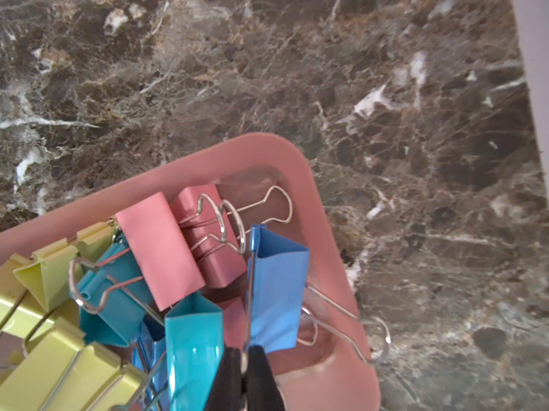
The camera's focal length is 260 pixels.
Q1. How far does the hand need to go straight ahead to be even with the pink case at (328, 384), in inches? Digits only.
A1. 1.2

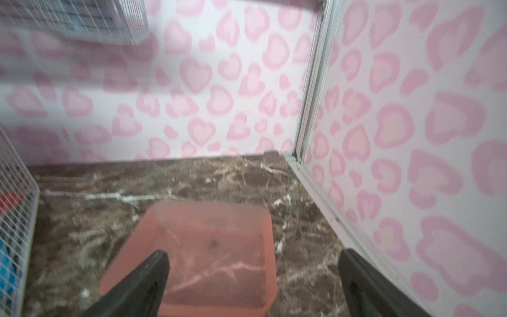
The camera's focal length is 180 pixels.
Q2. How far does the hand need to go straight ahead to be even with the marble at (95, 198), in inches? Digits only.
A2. 7.8

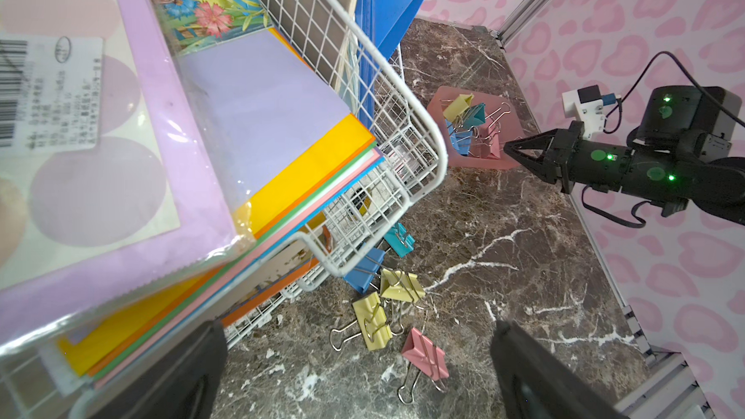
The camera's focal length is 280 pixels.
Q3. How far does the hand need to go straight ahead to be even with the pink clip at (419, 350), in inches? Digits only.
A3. 5.5

